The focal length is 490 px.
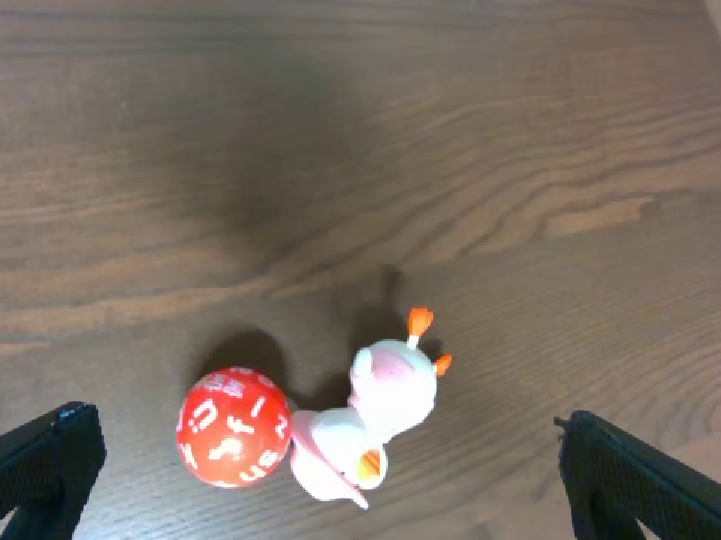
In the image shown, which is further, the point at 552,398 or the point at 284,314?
the point at 552,398

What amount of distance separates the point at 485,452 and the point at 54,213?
331mm

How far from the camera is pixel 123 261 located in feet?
0.994

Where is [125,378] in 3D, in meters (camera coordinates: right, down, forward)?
(-0.145, 0.067, 0.290)

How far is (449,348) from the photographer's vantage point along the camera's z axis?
0.357 m

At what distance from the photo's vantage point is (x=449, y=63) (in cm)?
41.1

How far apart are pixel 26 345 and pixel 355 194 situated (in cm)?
23.6

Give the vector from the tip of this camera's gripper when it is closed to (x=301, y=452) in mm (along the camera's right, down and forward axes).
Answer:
(-27, 70, 183)

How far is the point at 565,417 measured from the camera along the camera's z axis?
1.223 ft

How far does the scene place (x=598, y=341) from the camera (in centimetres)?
39.6

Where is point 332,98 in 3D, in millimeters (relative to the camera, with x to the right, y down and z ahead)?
(-22, -132, 372)

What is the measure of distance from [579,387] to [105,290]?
1.133ft

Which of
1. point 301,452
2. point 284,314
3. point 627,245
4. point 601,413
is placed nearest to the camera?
point 301,452

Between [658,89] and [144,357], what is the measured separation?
50.4 centimetres

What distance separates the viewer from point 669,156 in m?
0.460

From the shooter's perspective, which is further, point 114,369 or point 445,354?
point 445,354

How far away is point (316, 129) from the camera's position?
1.190 feet

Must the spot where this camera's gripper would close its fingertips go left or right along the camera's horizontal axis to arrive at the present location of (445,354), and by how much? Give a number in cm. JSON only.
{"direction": "right", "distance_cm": 6.7}

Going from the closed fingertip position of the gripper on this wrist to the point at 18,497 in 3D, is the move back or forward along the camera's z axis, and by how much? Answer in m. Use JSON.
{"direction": "back", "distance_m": 0.022}

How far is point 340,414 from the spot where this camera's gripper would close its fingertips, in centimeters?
19.7

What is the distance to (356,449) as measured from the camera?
273mm

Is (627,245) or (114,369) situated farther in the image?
(627,245)

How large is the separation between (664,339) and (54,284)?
458 mm

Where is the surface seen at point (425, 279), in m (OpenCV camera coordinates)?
(0.047, 0.007, 0.363)

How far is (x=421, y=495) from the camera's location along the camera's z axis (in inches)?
12.94

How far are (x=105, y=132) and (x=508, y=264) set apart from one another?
12.11 inches

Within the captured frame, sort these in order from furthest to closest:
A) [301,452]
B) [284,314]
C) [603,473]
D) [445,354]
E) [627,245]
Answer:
[627,245] > [445,354] > [284,314] > [301,452] > [603,473]
